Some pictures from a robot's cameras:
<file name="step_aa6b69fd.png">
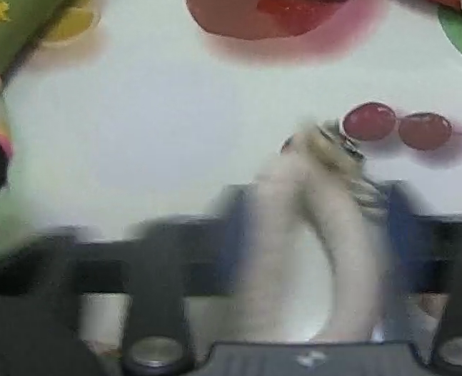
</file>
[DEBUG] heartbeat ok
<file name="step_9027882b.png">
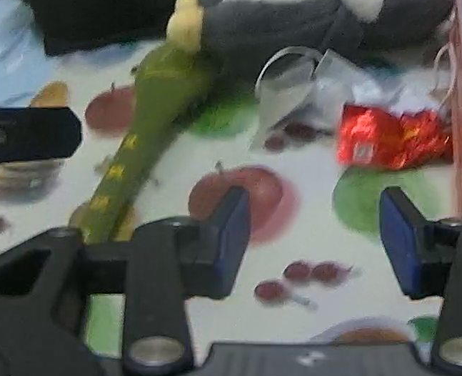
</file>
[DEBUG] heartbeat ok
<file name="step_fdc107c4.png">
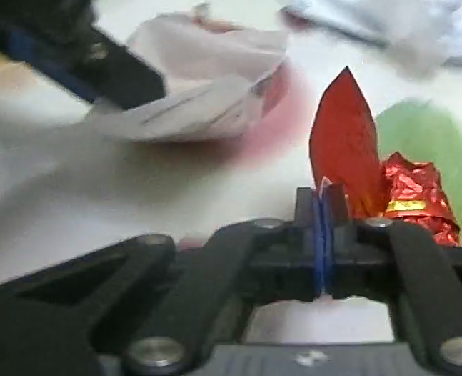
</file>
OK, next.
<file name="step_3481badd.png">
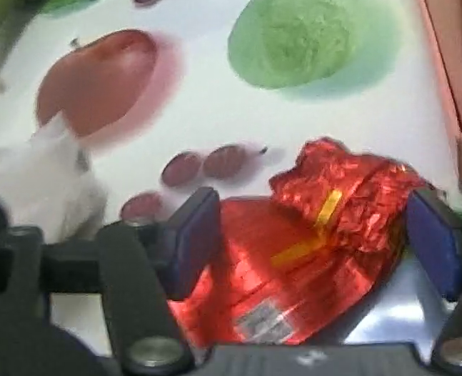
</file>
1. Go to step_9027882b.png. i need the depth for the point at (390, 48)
From where the picture was taken, the point at (390, 48) is about 55.5 cm away.
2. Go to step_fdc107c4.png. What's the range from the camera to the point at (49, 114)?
Seen from the camera, the point at (49, 114) lies at a depth of 22.8 cm.
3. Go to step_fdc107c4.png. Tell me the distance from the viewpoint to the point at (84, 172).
The point at (84, 172) lies at roughly 21.5 cm from the camera.
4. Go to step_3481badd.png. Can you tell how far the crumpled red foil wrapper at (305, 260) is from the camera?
The camera is separated from the crumpled red foil wrapper at (305, 260) by 14.6 cm.
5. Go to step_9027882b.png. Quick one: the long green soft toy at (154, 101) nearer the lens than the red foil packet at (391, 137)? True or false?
false
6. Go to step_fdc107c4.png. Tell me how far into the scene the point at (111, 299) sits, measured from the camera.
The point at (111, 299) sits 7.6 cm from the camera.
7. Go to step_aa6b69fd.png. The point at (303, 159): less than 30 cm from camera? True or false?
true
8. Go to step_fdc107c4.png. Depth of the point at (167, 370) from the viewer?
The distance from the camera to the point at (167, 370) is 6.1 cm.
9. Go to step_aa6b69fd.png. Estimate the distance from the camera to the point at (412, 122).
Relative to the camera, the point at (412, 122) sits at a depth of 18.9 cm.
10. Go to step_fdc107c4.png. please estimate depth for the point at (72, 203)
Looking through the camera, the point at (72, 203) is about 20.5 cm away.
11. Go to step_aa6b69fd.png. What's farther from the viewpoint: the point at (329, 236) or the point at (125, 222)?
Out of the point at (329, 236) and the point at (125, 222), the one further from the camera is the point at (125, 222).
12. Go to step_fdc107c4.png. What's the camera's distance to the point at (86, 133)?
The point at (86, 133) appears at a camera distance of 22.7 cm.
